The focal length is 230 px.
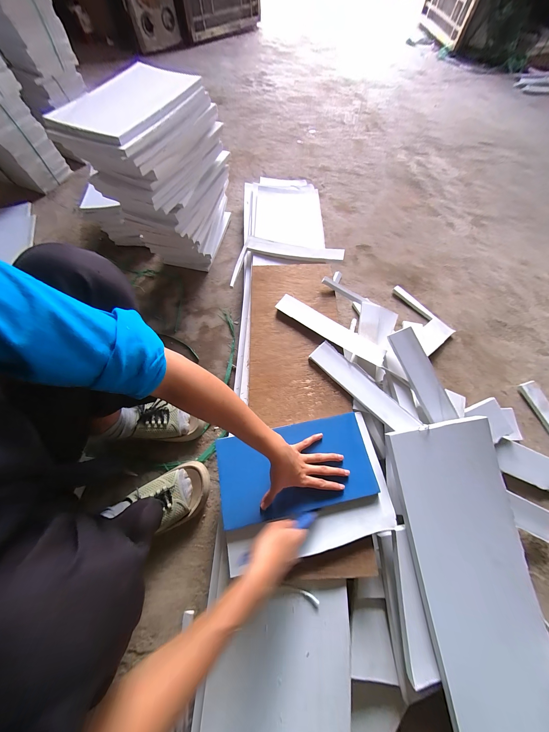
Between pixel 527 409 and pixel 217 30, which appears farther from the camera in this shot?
pixel 217 30

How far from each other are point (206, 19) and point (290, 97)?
99.2cm

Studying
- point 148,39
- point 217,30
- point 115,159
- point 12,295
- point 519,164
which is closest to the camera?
point 12,295

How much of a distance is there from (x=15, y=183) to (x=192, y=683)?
4.899 feet

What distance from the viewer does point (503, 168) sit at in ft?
3.60

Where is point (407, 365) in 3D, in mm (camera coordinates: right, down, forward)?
(295, -1, 515)

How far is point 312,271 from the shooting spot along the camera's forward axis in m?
0.65

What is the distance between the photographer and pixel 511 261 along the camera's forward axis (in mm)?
850

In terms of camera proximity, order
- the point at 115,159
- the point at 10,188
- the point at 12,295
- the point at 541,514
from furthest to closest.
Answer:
1. the point at 10,188
2. the point at 541,514
3. the point at 115,159
4. the point at 12,295

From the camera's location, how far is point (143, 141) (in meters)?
0.42

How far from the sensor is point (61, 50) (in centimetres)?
78.0

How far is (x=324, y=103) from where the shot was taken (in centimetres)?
131.8

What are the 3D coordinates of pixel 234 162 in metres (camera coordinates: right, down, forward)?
(-0.174, -0.879, 1.004)

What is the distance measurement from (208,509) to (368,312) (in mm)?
596

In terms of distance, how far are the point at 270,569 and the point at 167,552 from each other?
0.979 ft

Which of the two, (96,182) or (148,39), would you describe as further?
(148,39)

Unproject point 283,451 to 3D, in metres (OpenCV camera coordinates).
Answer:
(0.013, 0.132, 0.360)

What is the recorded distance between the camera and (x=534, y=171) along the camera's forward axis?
42.65 inches

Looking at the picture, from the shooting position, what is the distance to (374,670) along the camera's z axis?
15.16 inches

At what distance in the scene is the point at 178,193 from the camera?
513 millimetres

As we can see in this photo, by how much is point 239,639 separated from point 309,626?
11.7 cm

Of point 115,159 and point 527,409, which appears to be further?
point 527,409

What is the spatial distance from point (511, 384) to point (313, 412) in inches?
22.55
